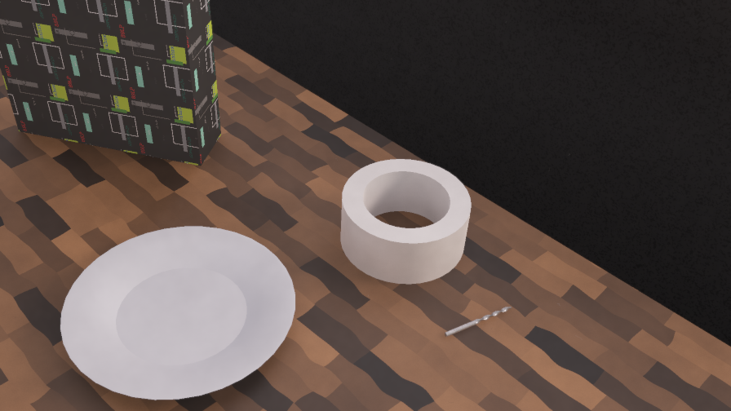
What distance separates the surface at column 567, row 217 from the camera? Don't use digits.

Forty-five inches.

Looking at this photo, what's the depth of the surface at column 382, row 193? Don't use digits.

Twenty-nine inches.

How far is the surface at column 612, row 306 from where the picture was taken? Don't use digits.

Twenty-six inches.

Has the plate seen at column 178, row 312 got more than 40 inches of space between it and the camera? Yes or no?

No.

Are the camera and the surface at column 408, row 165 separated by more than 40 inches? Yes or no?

No.

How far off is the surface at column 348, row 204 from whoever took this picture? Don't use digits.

Twenty-seven inches.

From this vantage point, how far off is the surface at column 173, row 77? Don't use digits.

Twenty-eight inches.

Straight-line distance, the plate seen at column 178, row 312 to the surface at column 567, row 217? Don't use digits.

Twenty-six inches.

